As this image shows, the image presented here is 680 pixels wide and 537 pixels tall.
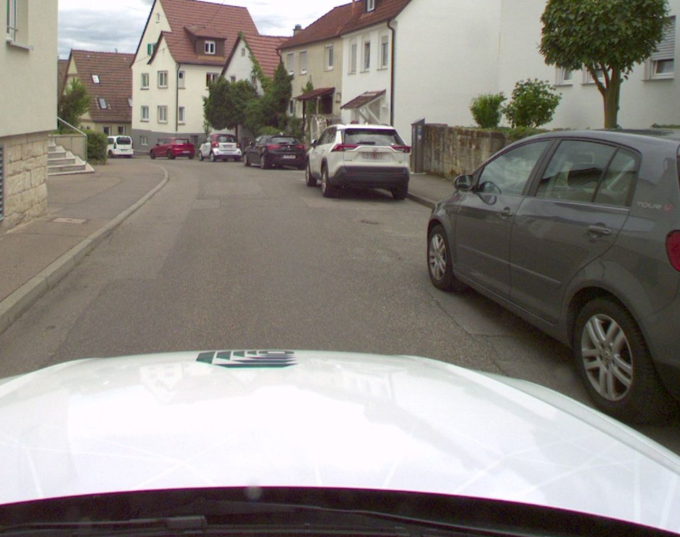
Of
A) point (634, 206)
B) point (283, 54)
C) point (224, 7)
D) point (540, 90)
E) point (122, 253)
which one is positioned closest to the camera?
point (634, 206)

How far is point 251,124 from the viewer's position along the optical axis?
33.9 metres

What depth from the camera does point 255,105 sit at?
33.8 meters

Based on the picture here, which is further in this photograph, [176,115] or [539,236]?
[176,115]

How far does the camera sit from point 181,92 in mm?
44612

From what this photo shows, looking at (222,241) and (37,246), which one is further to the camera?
(222,241)

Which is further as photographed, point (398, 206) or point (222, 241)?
point (398, 206)

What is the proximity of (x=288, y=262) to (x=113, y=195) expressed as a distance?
6719mm

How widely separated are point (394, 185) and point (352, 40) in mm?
16490

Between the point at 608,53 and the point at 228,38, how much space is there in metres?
43.8

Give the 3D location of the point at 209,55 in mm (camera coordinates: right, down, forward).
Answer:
(-10765, -17129, 46432)

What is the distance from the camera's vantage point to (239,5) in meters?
51.9

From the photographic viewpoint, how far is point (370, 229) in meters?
9.26

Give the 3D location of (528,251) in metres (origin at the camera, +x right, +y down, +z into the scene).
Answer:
(1.23, -0.15, 4.42)

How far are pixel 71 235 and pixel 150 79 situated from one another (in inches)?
1786

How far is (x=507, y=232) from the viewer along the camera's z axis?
4.77m

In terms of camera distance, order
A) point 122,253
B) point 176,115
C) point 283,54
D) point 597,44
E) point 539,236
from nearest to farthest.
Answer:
point 539,236
point 122,253
point 597,44
point 283,54
point 176,115

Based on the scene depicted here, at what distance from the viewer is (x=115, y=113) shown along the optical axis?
5337 cm

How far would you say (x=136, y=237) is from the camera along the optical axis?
7.94 meters

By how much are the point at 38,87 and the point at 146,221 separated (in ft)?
8.79

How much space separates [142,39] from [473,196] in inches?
1974

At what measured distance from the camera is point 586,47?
35.4 feet

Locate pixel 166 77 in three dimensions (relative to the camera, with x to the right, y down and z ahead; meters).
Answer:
(-14.13, -14.93, 45.23)
